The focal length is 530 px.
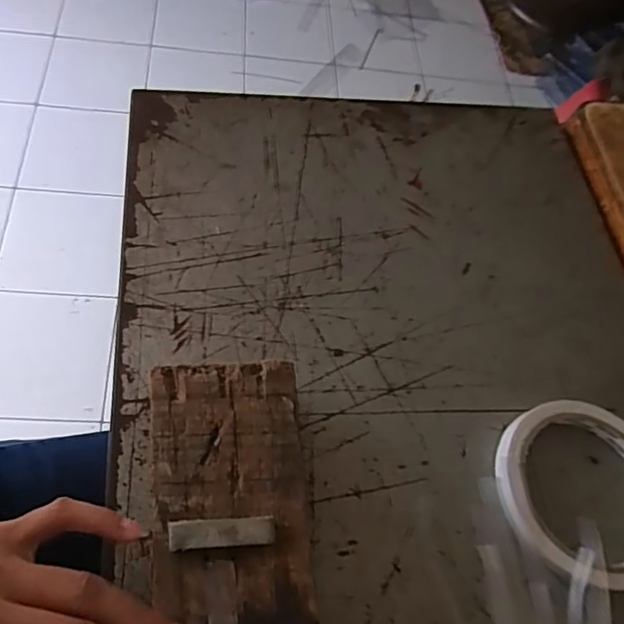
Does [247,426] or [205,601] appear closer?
[205,601]

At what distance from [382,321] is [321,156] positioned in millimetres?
139

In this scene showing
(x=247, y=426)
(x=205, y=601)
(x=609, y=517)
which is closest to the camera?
(x=205, y=601)

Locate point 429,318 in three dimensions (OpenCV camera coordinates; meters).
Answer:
(0.072, 0.003, 0.359)

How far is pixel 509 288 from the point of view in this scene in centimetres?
38.8

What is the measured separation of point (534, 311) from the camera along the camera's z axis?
386mm

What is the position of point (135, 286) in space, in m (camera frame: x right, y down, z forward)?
(-0.112, -0.017, 0.321)

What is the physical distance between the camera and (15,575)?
0.196 metres

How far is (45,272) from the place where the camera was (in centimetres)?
122.2

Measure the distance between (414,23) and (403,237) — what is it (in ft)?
6.057

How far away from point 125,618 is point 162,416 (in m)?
0.082

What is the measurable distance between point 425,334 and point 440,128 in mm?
187

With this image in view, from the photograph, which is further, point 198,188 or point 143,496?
point 198,188

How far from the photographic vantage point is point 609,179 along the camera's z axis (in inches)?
17.05

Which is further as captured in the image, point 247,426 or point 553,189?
point 553,189

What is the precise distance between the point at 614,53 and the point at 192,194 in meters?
0.948

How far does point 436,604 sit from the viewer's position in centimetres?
28.6

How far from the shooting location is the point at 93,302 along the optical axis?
4.051 feet

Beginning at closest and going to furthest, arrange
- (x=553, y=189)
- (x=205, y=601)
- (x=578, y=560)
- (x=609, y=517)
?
(x=205, y=601)
(x=578, y=560)
(x=609, y=517)
(x=553, y=189)

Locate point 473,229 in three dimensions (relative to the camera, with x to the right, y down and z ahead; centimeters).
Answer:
(11.2, -6.1, 40.2)

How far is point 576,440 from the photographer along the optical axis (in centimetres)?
34.5

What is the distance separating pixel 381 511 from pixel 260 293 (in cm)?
14.3

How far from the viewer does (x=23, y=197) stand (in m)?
1.275
